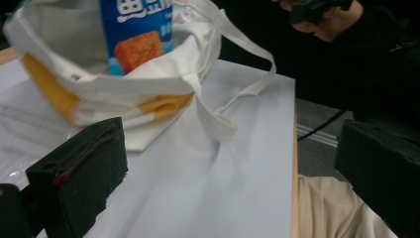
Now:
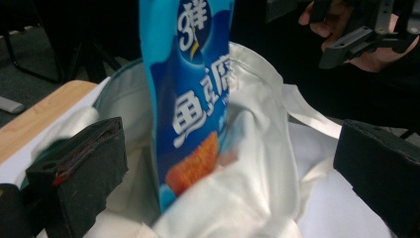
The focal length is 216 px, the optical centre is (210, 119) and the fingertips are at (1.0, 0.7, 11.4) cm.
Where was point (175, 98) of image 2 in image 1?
out of view
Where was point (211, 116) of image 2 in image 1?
[151, 16]
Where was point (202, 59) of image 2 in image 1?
out of view
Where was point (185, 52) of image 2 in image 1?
out of view
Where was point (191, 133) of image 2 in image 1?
[132, 18]
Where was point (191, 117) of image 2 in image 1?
[132, 7]
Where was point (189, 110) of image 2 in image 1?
[131, 1]
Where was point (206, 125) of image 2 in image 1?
[146, 20]
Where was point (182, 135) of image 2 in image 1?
[124, 16]
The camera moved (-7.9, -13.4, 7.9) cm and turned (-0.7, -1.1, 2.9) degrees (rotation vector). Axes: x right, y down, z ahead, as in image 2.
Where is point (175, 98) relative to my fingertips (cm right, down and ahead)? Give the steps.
In image 1: out of view, so can't triangulate
Depth by eye ≈ 15.7 cm
Right of the camera = (x - centre x) * depth / focal length = (175 - 210) * 15.7 / 216 = -2.5 cm
Down from the camera = (y - centre y) * depth / focal length = (98 - 119) * 15.7 / 216 = -1.5 cm
From the fingertips = (right, down, depth) - fingertips = (-2.5, -1.5, 15.7) - (1.0, 0.7, 11.4) = (-3.5, -2.2, 4.3) cm
If I closed now, would that point be between the fingertips? no
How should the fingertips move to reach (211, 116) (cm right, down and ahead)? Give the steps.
In image 1: (151, 16)
Lens distortion: small
With the camera's turn undone = (151, 16) rotated by (0.7, 1.1, -2.9) degrees = (150, 16)
Disparity in y = 16 - 116 = -100 px
Pixels from centre = 16 - 119 = -103 px
Depth = (focal length * move down - pixels from centre * move ahead) / disparity = (216 * (-13.4) - (-103) * 7.9) / (-100) = (-2894.4 - (-813.7)) / (-100) = -2080.7 / (-100) = 20.8 cm
Right of the camera = (x - centre x) * depth / focal length = (211 - 210) * 20.8 / 216 = 0.1 cm
Down from the camera = (y - centre y) * depth / focal length = (116 - 119) * 20.8 / 216 = -0.3 cm
From the fingertips = (right, down, depth) - fingertips = (0.1, -0.3, 20.8) - (1.0, 0.7, 11.4) = (-0.9, -1.0, 9.4) cm
If I closed now, would that point be between the fingertips? no
